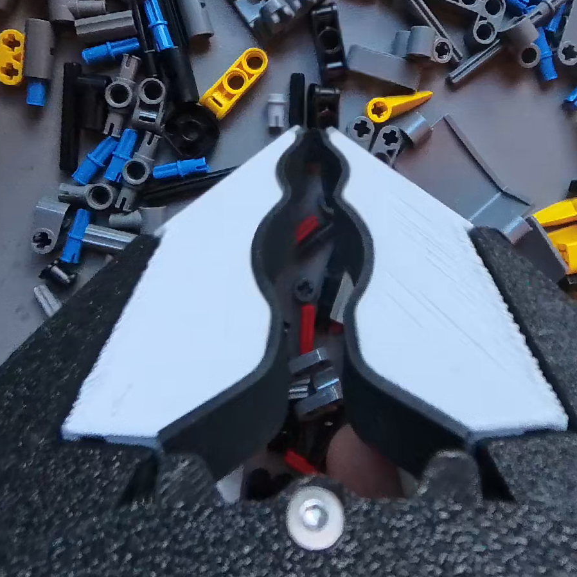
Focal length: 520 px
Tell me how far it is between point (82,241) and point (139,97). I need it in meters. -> approx. 0.044 m
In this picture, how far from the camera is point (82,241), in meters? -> approx. 0.152 m
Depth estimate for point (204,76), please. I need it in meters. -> approx. 0.147 m
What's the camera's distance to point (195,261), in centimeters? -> approx. 9.1 cm
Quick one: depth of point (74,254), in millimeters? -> approx. 155 mm
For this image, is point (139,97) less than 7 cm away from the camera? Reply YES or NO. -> NO
